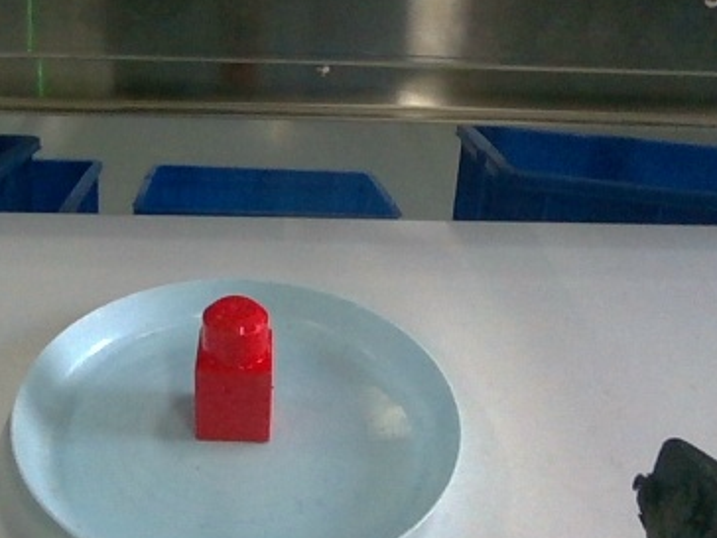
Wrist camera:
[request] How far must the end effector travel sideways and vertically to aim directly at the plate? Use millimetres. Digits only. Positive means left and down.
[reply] 30, 160
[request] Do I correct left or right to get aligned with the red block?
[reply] left
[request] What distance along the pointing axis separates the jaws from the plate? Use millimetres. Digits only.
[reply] 138
